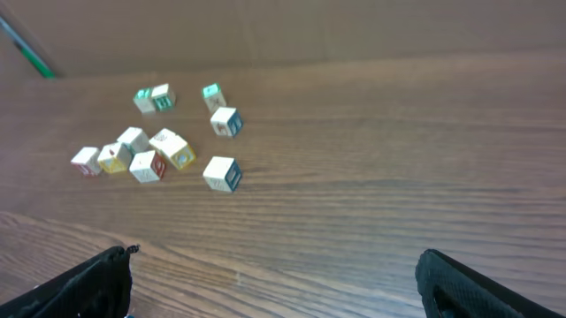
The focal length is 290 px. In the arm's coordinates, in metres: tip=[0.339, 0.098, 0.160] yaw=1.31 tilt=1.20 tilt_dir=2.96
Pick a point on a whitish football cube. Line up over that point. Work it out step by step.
Whitish football cube: pixel (223, 173)
Spot straight below the gripper: below the picture
Gap right in the picture ≈ -0.098 m
Gap up in the picture ≈ 0.175 m
Picture right, in the arm's axes = (cos(yaw), sin(yaw)) = (cos(1.31), sin(1.31)) = (0.258, 0.966)
Picture up, in the arm's axes = (-sin(yaw), cos(yaw)) = (-0.966, 0.258)
Move = gap right × picture right + gap up × picture up = -0.098 × (0.258, 0.966) + 0.175 × (-0.966, 0.258) = (-0.194, -0.050) m
Target = tip + move = (0.339, 0.098) + (-0.194, -0.050) = (0.145, 0.048) m
Distance to move = √((-0.194)² + (-0.050)²) = 0.200 m
Lined up before moving (within 0.02 m)? 0.200 ≥ 0.02, so no
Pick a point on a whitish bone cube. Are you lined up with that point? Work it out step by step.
Whitish bone cube: pixel (148, 162)
Spot straight below the gripper: below the picture
Gap right in the picture ≈ -0.209 m
Gap up in the picture ≈ 0.213 m
Picture right, in the arm's axes = (cos(yaw), sin(yaw)) = (cos(1.31), sin(1.31)) = (0.258, 0.966)
Picture up, in the arm's axes = (-sin(yaw), cos(yaw)) = (-0.966, 0.258)
Move = gap right × picture right + gap up × picture up = -0.209 × (0.258, 0.966) + 0.213 × (-0.966, 0.258) = (-0.260, -0.147) m
Target = tip + move = (0.339, 0.098) + (-0.260, -0.147) = (0.079, -0.049) m
Distance to move = √((-0.260)² + (-0.147)²) = 0.299 m
Lined up (within 0.02 m)? 0.299 ≥ 0.02, so no
